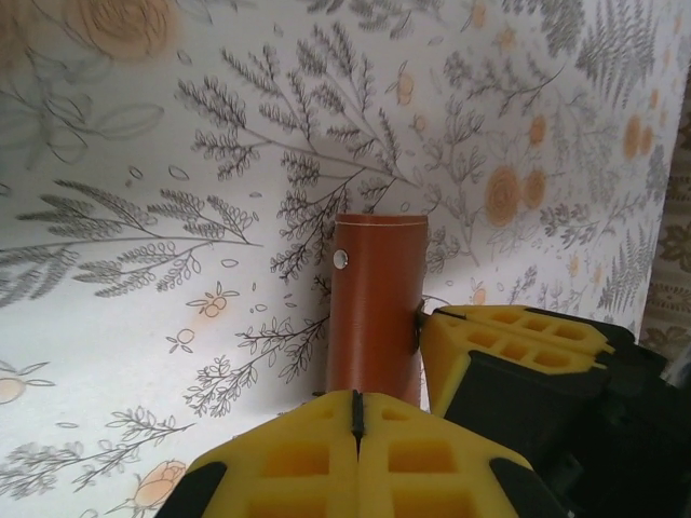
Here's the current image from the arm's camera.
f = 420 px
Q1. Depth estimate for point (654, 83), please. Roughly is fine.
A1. about 40 cm

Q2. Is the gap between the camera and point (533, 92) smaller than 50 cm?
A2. yes

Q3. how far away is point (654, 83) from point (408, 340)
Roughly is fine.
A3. about 40 cm

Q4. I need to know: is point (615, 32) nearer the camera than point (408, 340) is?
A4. no

